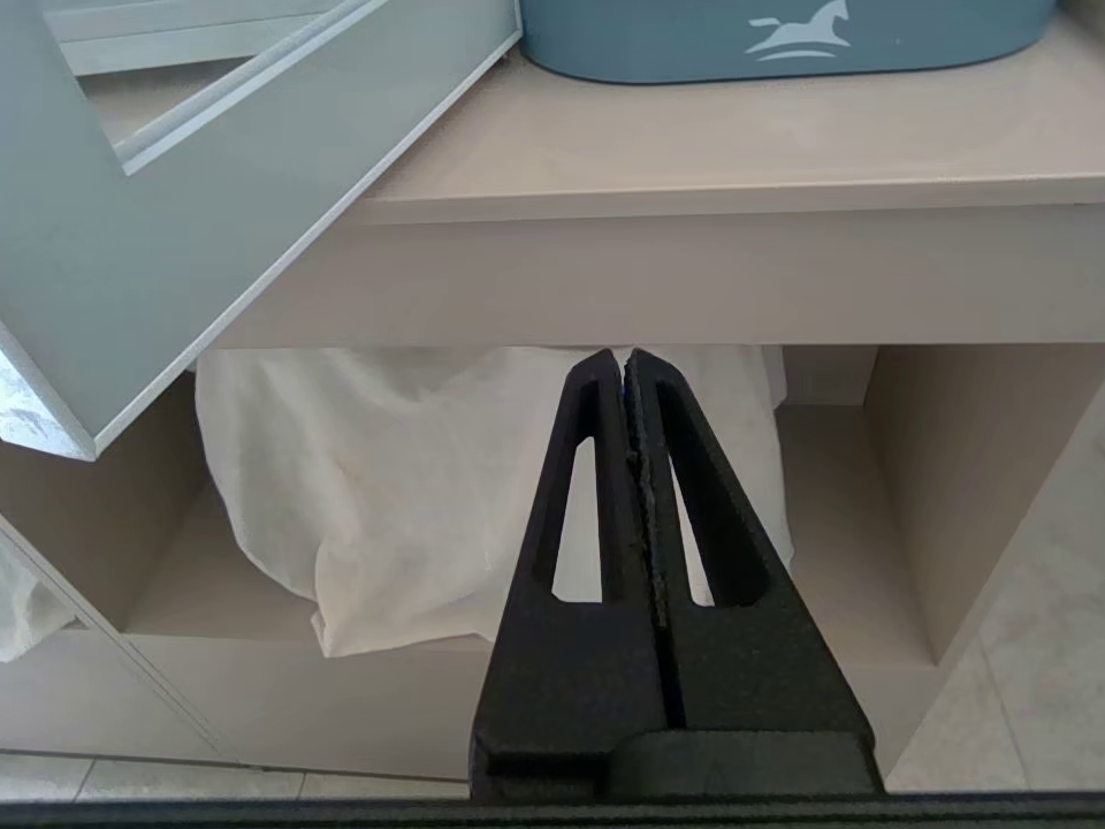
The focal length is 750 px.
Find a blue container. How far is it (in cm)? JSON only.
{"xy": [622, 42], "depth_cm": 42.4}
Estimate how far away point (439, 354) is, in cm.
59.7
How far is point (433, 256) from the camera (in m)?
0.395
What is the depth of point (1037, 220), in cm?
35.2
